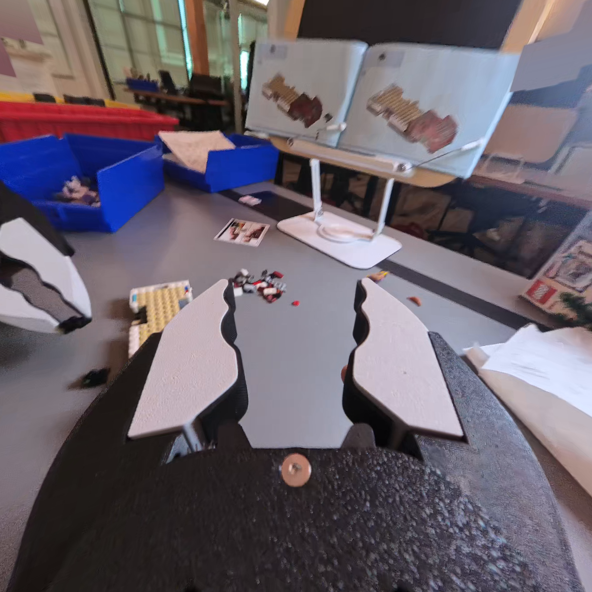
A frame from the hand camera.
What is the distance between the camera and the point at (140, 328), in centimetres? 25.1
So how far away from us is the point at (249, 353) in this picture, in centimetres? 26.5
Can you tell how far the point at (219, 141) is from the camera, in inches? 29.9
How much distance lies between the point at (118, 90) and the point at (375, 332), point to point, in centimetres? 703.5
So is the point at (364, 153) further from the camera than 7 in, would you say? yes
